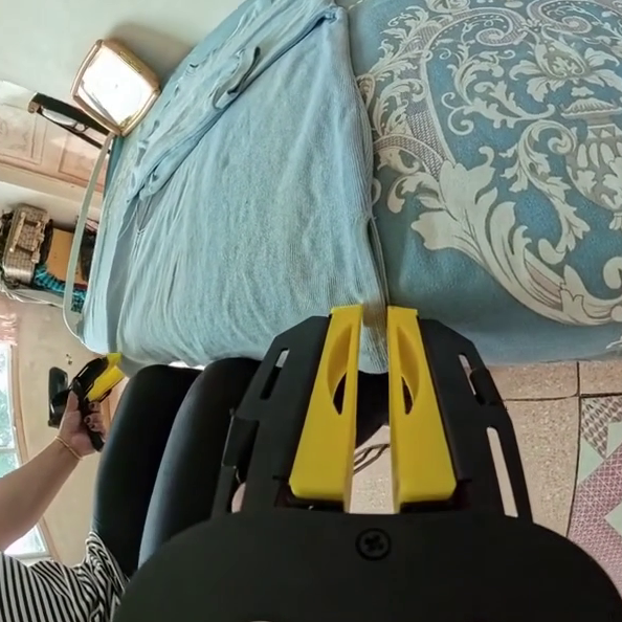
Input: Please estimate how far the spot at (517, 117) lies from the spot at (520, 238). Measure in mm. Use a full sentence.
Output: Between the spot at (517, 117) and the spot at (520, 238), the distance is 95 mm.
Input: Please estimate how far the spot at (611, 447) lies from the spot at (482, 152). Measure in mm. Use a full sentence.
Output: Between the spot at (611, 447) and the spot at (482, 152), the distance is 709 mm.
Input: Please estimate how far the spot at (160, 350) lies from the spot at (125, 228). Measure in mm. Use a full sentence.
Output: Between the spot at (160, 350) and the spot at (125, 228), the distance is 459 mm.
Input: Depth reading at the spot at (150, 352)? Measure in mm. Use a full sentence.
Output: The spot at (150, 352) appears at a camera distance of 478 mm.
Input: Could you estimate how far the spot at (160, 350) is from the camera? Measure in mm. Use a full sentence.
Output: Seen from the camera, the spot at (160, 350) lies at a depth of 448 mm.
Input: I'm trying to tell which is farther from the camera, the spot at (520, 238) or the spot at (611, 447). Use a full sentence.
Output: Of the spot at (520, 238) and the spot at (611, 447), the one farther from the camera is the spot at (611, 447).
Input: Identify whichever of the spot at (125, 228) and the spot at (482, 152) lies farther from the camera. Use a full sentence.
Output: Between the spot at (125, 228) and the spot at (482, 152), the greater distance from the camera belongs to the spot at (125, 228).
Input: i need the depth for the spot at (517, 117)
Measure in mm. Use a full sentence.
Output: Looking through the camera, the spot at (517, 117) is about 144 mm away.
